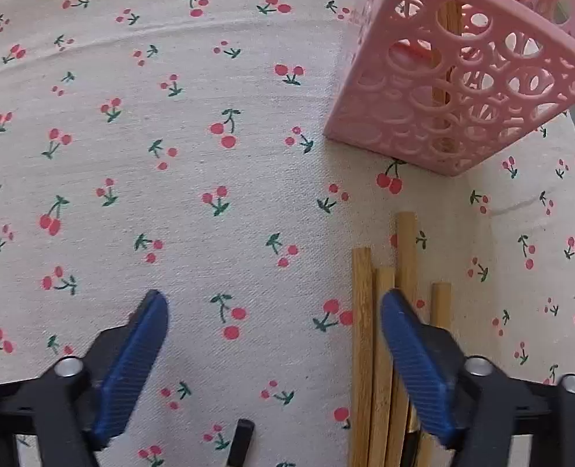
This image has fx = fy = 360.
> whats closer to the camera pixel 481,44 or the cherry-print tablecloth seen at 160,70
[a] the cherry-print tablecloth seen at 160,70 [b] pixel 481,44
b
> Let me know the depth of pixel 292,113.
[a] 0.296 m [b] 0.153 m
b
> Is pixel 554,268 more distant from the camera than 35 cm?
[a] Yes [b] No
b
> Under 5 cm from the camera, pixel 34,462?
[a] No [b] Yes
a
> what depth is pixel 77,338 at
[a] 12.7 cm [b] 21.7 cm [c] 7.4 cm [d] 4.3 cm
a
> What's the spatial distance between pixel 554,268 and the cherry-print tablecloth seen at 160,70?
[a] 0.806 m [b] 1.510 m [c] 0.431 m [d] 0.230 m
d
